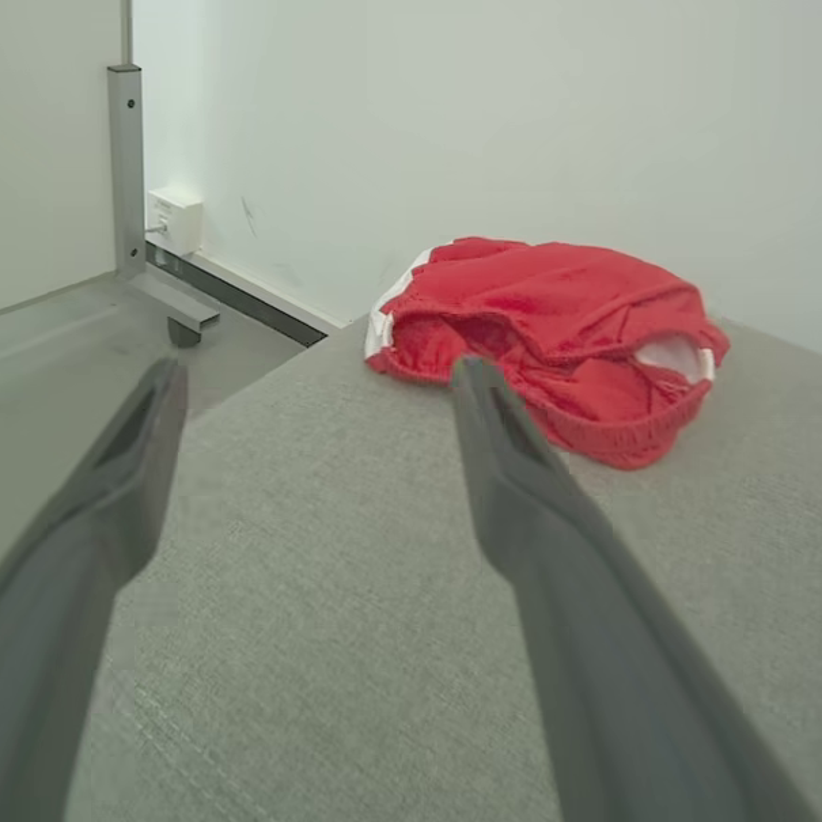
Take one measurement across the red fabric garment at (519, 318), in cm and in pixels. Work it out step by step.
Physical size ≈ 18.0 cm
Edge pixels: (410, 274), (706, 396)
Size in the image = √((706 − 410)² + (396 − 274)²) = 320 px
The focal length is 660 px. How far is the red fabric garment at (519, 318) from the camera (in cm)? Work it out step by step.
Distance from the camera = focal length × physical size / size in the image = 660 × 18.0 / 320 = 37.1 cm
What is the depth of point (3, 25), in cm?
71.5
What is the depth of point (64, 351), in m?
0.951
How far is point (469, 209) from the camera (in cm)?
76.9
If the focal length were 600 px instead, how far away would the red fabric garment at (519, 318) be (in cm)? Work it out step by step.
Distance from the camera = focal length × physical size / size in the image = 600 × 18.0 / 320 = 33.8 cm
